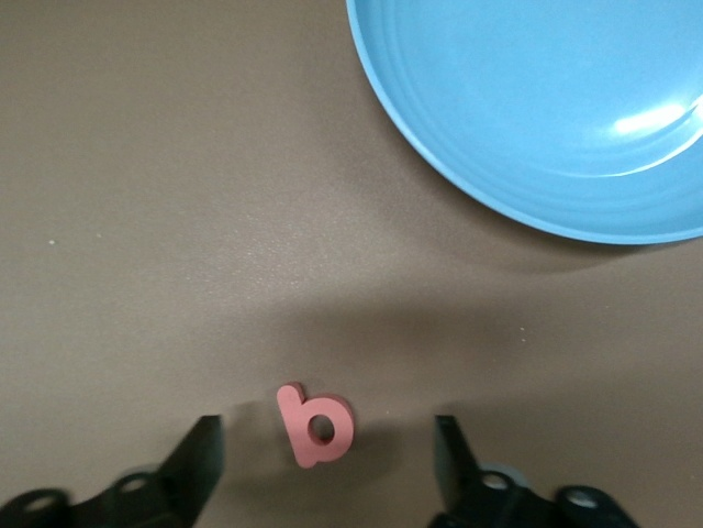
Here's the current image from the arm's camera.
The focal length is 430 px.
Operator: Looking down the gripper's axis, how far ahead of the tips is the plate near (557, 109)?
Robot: 1.7 cm.
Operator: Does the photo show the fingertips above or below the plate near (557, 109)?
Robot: Below.
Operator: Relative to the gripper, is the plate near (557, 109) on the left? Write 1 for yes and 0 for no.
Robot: 0
